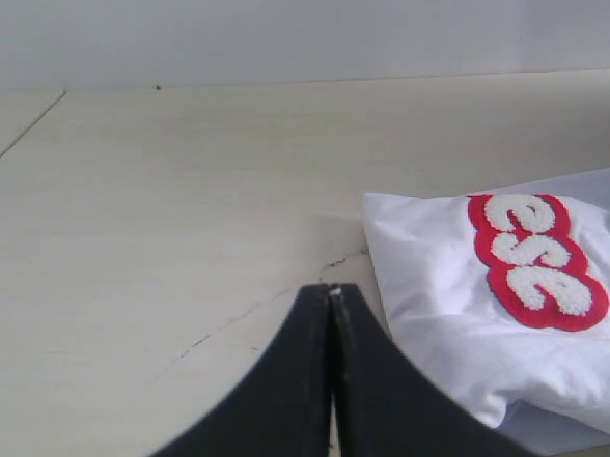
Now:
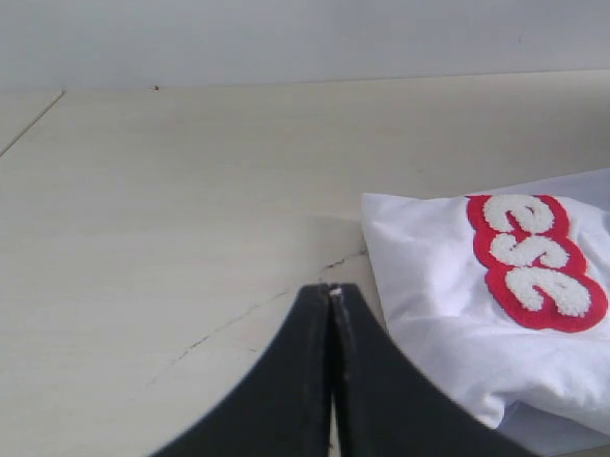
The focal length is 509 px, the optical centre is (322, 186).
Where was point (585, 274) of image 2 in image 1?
[586, 273]
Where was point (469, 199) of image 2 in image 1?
[470, 198]
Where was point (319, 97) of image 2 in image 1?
[319, 97]
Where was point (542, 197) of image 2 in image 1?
[543, 196]
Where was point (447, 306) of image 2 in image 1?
[448, 305]
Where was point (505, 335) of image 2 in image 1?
[507, 333]
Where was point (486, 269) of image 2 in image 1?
[487, 268]
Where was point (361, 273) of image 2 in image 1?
[362, 272]
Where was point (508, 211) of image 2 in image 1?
[510, 211]
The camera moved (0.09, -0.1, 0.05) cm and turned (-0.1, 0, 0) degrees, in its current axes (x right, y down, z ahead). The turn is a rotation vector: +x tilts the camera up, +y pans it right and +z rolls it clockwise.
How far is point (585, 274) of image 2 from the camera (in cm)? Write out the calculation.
In image 1: (586, 273)
Lens distortion: small
Without the rotation = (586, 273) rotated by (0.1, 0, 0) degrees = (586, 272)
Disparity in y = 272 - 274 = -2 px, too small to triangulate
Depth by eye ≈ 31.8 cm
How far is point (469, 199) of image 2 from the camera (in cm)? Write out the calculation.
In image 1: (470, 198)
Lens distortion: small
Without the rotation = (470, 198) rotated by (0.1, 0, 0) degrees = (470, 197)
Disparity in y = 197 - 199 = -2 px, too small to triangulate
Depth by eye ≈ 37.8 cm
